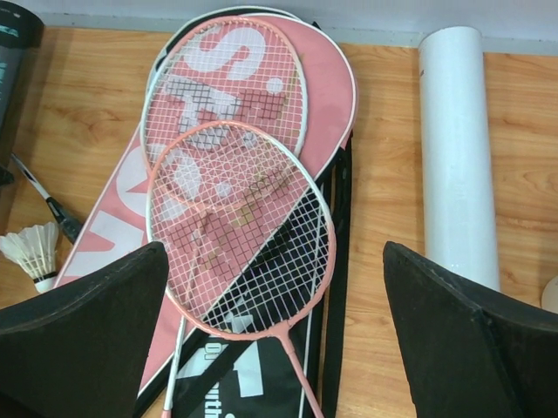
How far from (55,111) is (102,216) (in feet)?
0.67

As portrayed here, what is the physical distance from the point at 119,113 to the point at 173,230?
0.20 m

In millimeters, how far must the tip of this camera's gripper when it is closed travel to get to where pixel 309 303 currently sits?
248

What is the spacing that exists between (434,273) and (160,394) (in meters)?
0.08

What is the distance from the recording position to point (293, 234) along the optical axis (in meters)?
0.40

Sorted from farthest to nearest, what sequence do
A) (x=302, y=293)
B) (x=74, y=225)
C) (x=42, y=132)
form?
1. (x=42, y=132)
2. (x=74, y=225)
3. (x=302, y=293)

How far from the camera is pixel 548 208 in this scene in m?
0.40

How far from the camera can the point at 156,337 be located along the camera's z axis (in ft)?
0.32

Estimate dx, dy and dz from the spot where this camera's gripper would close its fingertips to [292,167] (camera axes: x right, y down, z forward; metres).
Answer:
(0.022, -0.062, 0.260)

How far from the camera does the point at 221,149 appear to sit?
0.43 meters

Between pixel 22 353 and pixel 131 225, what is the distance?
412 millimetres

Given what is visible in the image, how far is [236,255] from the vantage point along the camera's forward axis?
0.41m

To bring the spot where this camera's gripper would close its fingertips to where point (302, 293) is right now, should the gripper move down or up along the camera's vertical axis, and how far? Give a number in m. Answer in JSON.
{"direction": "down", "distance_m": 0.070}

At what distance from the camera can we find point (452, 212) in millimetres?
365

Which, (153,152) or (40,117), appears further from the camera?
(40,117)

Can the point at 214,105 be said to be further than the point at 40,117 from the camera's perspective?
No

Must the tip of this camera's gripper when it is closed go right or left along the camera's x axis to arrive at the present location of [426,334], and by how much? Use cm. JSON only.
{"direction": "right", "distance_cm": 3.6}

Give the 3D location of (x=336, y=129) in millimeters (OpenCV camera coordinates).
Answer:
(64, -88, 414)

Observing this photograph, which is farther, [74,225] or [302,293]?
[74,225]

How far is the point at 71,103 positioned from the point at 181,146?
0.21 meters

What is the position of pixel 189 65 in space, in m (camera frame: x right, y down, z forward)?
(-0.111, -0.178, 0.461)

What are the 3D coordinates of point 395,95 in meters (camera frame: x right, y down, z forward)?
(0.142, -0.138, 0.454)

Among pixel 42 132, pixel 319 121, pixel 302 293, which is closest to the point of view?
pixel 302 293

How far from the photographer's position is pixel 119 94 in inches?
20.32

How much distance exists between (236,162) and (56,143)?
27.9 centimetres

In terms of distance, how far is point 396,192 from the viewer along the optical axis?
1.407 ft

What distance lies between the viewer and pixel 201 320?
15.55 inches
